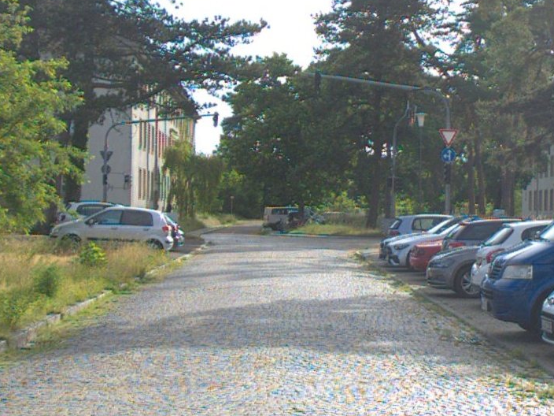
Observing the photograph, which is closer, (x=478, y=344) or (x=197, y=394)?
(x=197, y=394)

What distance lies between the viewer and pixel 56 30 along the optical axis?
182 feet

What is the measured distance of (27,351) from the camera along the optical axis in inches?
599

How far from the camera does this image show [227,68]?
5867 cm

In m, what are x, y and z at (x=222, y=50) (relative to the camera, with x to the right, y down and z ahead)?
(-2.54, -7.00, 59.48)

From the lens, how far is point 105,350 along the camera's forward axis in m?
14.8

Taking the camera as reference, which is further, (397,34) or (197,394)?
(397,34)

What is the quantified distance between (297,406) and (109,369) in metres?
3.29

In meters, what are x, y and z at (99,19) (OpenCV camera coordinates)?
(-7.75, -7.85, 56.28)

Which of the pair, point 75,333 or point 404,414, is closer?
point 404,414

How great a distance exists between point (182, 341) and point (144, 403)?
16.7ft

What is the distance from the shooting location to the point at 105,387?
447 inches

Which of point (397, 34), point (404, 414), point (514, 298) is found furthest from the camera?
point (397, 34)

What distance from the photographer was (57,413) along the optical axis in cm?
991

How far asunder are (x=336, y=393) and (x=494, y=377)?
2.40m

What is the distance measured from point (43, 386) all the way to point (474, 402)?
12.7 ft

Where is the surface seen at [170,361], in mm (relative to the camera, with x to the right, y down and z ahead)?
(-1103, 1521, 13333)

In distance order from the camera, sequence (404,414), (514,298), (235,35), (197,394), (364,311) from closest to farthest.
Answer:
1. (404,414)
2. (197,394)
3. (514,298)
4. (364,311)
5. (235,35)

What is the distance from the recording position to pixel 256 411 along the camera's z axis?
385 inches

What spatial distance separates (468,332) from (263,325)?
2921 millimetres

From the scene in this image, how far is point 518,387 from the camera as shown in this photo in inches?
473

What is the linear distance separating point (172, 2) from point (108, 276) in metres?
38.5

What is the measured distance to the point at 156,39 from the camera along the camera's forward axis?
57.1 metres
